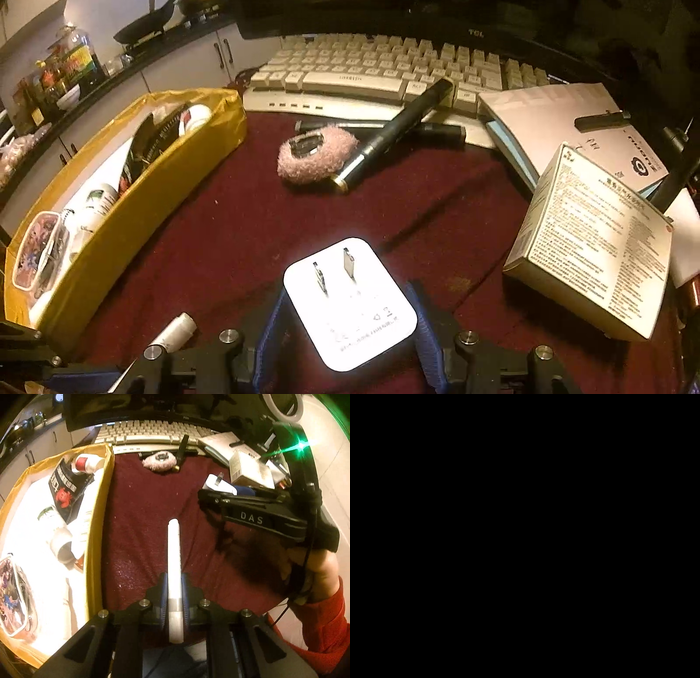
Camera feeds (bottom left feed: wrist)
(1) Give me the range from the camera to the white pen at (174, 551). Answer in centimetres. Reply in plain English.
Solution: The white pen at (174, 551) is at a depth of 12.7 centimetres.
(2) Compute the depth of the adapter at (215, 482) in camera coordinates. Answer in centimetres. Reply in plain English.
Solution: From the lens, the adapter at (215, 482) is about 16.8 centimetres away.
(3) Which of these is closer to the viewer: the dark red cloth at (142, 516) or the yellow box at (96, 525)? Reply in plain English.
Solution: In this photo, of the dark red cloth at (142, 516) and the yellow box at (96, 525), the one closer to the camera is the yellow box.
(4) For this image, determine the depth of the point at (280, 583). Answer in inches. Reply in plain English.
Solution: The point at (280, 583) has a depth from the camera of 5.9 inches.
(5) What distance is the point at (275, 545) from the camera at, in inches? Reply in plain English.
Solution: The point at (275, 545) has a depth from the camera of 7.2 inches.
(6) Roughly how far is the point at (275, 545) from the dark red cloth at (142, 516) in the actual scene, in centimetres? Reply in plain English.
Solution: Going straight from the point at (275, 545) to the dark red cloth at (142, 516) covers 21.8 centimetres.
